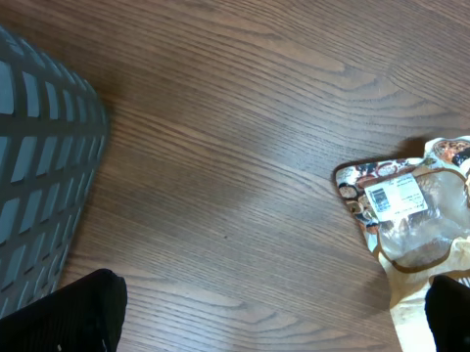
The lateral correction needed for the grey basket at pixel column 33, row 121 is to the left.
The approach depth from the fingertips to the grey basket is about 87 mm.
